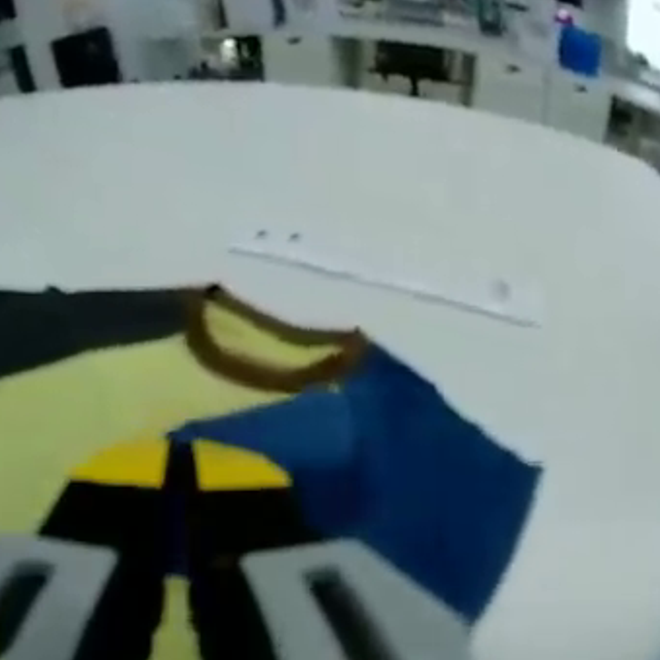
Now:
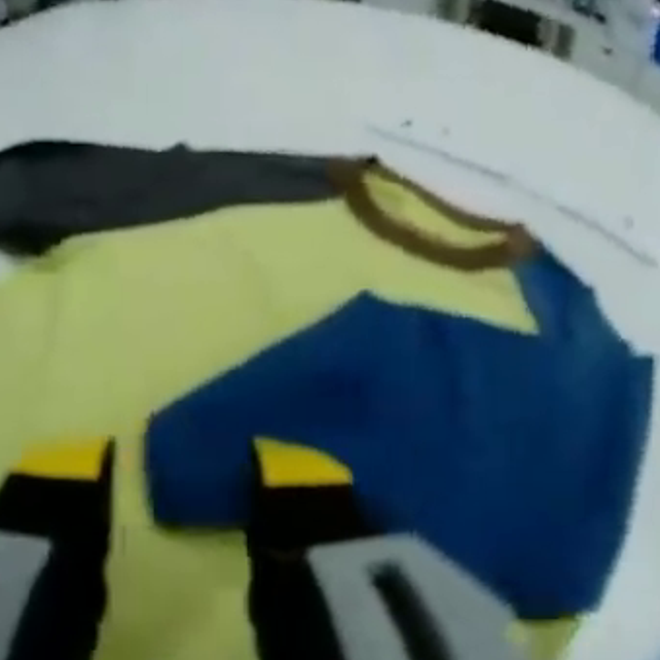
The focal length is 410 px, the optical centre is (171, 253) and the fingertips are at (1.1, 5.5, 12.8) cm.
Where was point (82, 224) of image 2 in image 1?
out of view
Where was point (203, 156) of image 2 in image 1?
[71, 300]
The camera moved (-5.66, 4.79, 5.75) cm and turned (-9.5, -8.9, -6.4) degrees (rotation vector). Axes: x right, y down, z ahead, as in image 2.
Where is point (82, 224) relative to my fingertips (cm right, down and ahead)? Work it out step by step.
Match in image 1: out of view, so can't triangulate
Depth ~ 26.1 cm
Right of the camera = (x - centre x) * depth / focal length = (82 - 171) * 26.1 / 410 = -5.7 cm
Down from the camera = (y - centre y) * depth / focal length = (224 - 253) * 26.1 / 410 = -1.8 cm
Offset = (right, down, depth) - fingertips = (-5.7, -1.8, 26.1) - (1.1, 5.5, 12.8) = (-6.8, -7.3, 13.3) cm
Would closing now pinch that exact spot? no
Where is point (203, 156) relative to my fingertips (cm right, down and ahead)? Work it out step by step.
Match in image 1: (71, 300)
Lens distortion: small
With the camera's turn undone = (71, 300) rotated by (9.5, 8.9, 6.4) degrees = (136, 224)
Disparity in y = 224 - 156 = 68 px
Pixels from centre = 224 - 253 = -29 px
Depth = (focal length * move down - pixels from centre * move ahead) / disparity = (410 * 4.79 - (-29) * 5.75) / 68 = (1963.9 - (-166.75)) / 68 = 2130.65 / 68 = 31.3 cm
Right of the camera = (x - centre x) * depth / focal length = (203 - 171) * 31.3 / 410 = 2.4 cm
Down from the camera = (y - centre y) * depth / focal length = (156 - 253) * 31.3 / 410 = -7.4 cm
Offset = (right, down, depth) - fingertips = (2.4, -7.4, 31.3) - (1.1, 5.5, 12.8) = (1.3, -12.9, 18.5) cm
Would closing now pinch that exact spot? no
